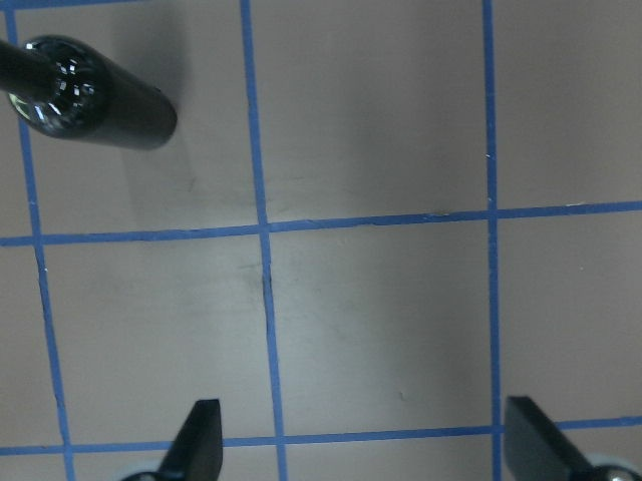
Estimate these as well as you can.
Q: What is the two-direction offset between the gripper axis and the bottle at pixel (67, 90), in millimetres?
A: 181 millimetres to the left; 141 millimetres up.
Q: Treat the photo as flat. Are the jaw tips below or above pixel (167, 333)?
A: Below.
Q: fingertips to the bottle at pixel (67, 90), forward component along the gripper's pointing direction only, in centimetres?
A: 15.9 centimetres.
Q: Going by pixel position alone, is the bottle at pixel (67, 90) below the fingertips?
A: No.
